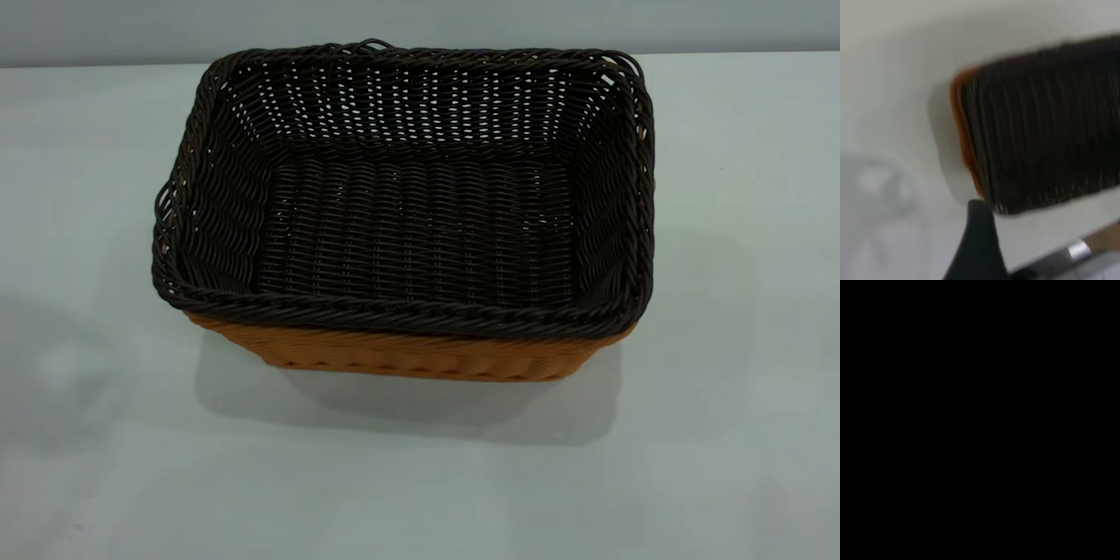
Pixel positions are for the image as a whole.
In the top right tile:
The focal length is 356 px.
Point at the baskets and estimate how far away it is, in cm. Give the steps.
Position in the image: (1044, 122)
Endpoints: (1030, 52), (1066, 201)
Size in the image = √((1066 − 1030)² + (201 − 52)²) = 153 px
Actual size ≈ 21.1 cm
Distance from the camera = focal length × actual size ÷ size in the image = 356 × 21.1 ÷ 153 = 49.1 cm
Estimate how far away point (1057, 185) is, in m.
0.481
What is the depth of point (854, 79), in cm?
54.8
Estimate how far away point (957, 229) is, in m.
0.561
